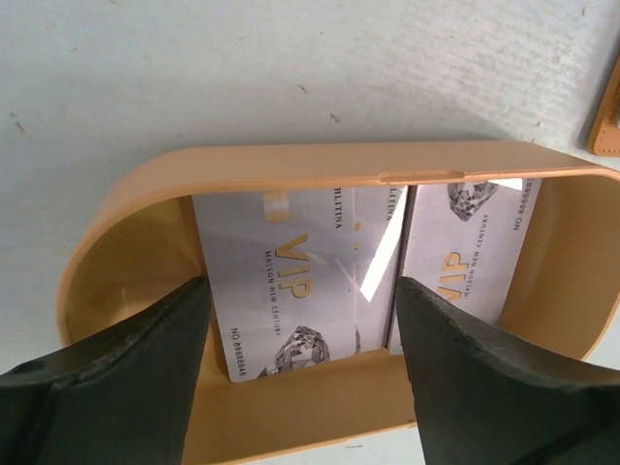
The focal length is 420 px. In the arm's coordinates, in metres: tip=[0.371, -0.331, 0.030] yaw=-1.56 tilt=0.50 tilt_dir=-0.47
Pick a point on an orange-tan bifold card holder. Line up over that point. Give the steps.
Orange-tan bifold card holder: pixel (613, 142)
Spot straight below the gripper: (302, 283)
Gap right in the image ≈ 0.137 m
Gap up in the image ≈ 0.040 m
Image right, in the arm's axes = (cos(yaw), sin(yaw)) = (cos(-1.56), sin(-1.56)) = (0.011, -1.000)
Image up, in the arm's axes = (-sin(yaw), cos(yaw)) = (1.000, 0.011)
Move = gap right * image right + gap up * image up = 0.137 * (0.011, -1.000) + 0.040 * (1.000, 0.011) = (0.042, -0.137) m
Target = tip + move = (0.371, -0.331) + (0.042, -0.137) = (0.413, -0.468) m
Length of the move = sqrt(0.042^2 + (-0.137)^2) = 0.143 m
Lined up before moving (within 0.02 m)? 0.143 >= 0.02, so no
